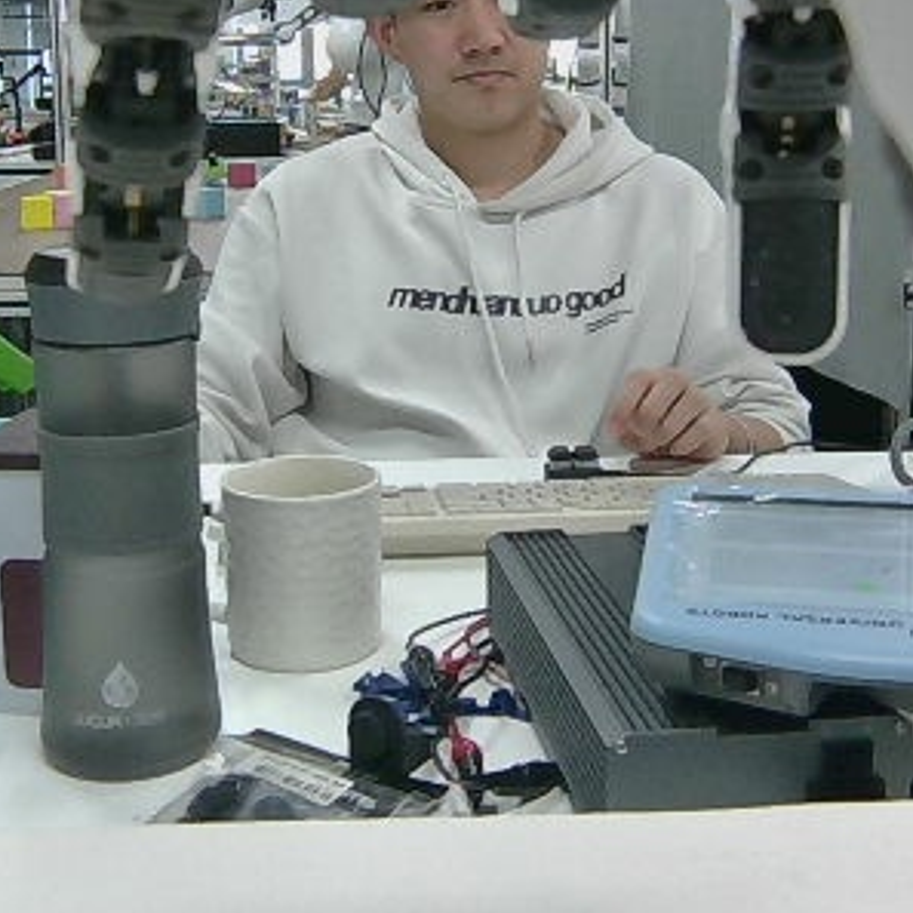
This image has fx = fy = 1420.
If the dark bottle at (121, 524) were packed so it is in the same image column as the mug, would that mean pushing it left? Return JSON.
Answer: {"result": "no"}
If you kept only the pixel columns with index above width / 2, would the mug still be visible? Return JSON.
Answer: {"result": "no"}
